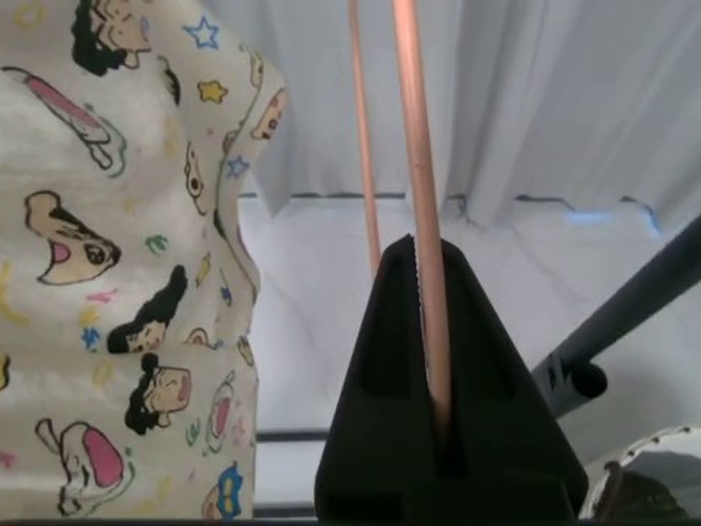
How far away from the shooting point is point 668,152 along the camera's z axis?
96.7cm

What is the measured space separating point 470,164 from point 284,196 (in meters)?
0.46

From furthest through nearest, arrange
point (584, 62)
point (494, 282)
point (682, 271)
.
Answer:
point (494, 282)
point (584, 62)
point (682, 271)

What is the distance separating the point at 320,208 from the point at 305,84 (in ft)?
1.34

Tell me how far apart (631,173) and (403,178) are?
0.54m

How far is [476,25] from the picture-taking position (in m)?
0.73

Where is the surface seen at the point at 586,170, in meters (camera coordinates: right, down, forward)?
(0.549, -0.216, 1.063)

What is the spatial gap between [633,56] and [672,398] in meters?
0.72

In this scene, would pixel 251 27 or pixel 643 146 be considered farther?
pixel 643 146

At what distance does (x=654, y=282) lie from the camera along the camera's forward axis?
8.82 inches

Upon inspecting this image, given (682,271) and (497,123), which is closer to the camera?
(682,271)

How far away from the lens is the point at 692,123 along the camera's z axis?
878 mm

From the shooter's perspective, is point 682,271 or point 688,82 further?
point 688,82

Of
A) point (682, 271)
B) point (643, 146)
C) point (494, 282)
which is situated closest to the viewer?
point (682, 271)

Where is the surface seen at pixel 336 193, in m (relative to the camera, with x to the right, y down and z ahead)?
(-0.035, -0.183, 1.255)

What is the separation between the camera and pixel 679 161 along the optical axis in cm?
97.8

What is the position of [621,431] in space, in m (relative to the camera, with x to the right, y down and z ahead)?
(0.576, 0.359, 0.962)

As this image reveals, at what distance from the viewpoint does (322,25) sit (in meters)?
0.80

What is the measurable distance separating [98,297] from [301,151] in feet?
3.02

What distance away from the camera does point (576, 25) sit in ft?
2.41

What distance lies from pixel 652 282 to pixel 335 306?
938mm

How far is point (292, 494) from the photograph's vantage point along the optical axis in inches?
37.79

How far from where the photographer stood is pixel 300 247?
4.008 feet
